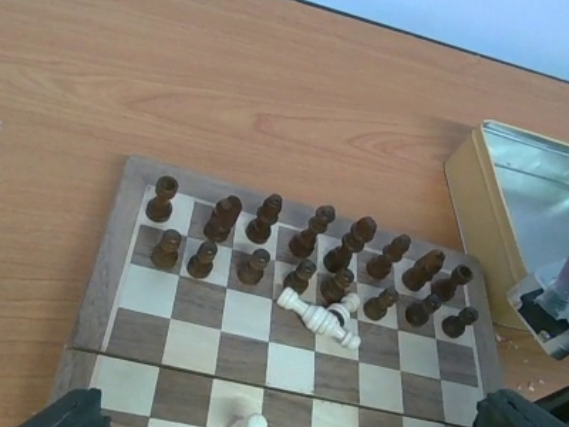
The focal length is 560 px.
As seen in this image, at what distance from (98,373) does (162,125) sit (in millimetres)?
214

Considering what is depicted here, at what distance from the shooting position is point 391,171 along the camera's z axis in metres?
0.510

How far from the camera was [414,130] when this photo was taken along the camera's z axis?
1.832 ft

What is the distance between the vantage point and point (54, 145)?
39.3cm

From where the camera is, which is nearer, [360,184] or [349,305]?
[349,305]

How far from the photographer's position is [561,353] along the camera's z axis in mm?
259

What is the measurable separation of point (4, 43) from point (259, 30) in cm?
23.5

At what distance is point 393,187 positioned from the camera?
49.8 cm

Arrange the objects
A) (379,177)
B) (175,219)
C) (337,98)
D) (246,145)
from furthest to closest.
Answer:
1. (337,98)
2. (379,177)
3. (246,145)
4. (175,219)

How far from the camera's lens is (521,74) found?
705 millimetres

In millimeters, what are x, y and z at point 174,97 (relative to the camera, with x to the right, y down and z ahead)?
(-91, -96, 462)

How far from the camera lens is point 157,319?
0.321 meters

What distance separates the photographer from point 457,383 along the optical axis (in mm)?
373

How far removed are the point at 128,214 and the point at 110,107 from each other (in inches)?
4.66

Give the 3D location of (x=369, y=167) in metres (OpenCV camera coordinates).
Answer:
(0.076, -0.041, 0.502)

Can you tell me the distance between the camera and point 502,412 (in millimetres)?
80

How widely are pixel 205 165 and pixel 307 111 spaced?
129 millimetres

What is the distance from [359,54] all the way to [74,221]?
1.187 ft

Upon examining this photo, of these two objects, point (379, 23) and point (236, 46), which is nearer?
point (236, 46)

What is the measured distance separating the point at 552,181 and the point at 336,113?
0.811ft

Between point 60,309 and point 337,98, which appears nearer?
point 60,309

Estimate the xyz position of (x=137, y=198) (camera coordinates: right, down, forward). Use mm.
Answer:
(-96, -10, 365)

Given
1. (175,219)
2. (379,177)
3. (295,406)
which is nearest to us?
(295,406)
